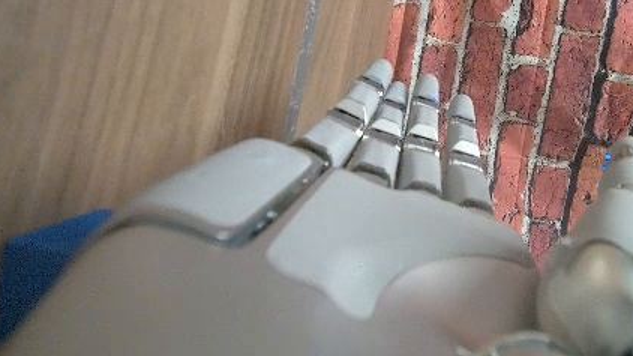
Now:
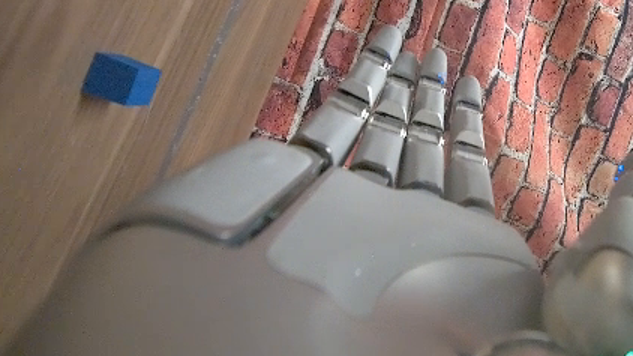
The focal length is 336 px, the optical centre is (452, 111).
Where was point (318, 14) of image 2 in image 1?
[405, 32]
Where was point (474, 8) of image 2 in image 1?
out of view
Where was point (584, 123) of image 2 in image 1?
out of view
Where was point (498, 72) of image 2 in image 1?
out of view
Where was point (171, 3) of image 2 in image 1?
[188, 75]
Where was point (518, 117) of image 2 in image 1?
out of view
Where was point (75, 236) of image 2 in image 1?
out of view
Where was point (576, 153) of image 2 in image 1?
out of view
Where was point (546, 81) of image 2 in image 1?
out of view
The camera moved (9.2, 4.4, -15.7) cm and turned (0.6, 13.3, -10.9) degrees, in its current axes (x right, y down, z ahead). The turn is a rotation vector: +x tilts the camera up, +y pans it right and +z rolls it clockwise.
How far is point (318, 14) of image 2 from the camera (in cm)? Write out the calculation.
Same point in image 1: (405, 32)
Lens distortion: small, but non-square pixels can throw off triangulation
Depth by eye ≈ 66.5 cm
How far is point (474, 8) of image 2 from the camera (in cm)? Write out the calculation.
Same point in image 1: out of view, so can't triangulate
Depth by eye ≈ 68.4 cm
